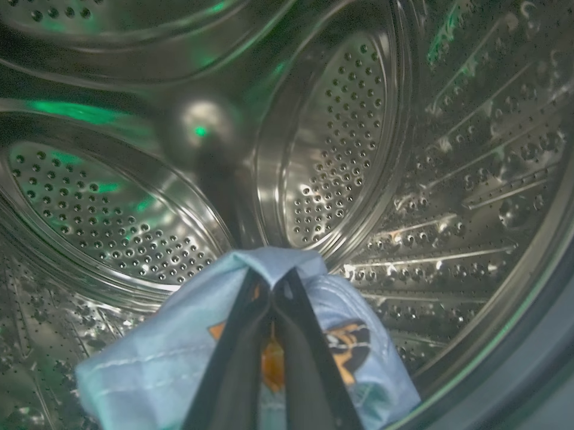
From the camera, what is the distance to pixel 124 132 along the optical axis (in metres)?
0.315

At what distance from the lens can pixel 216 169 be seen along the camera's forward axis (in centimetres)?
32.7

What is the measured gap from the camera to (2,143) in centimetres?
28.2

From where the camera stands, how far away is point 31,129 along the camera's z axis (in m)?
0.287
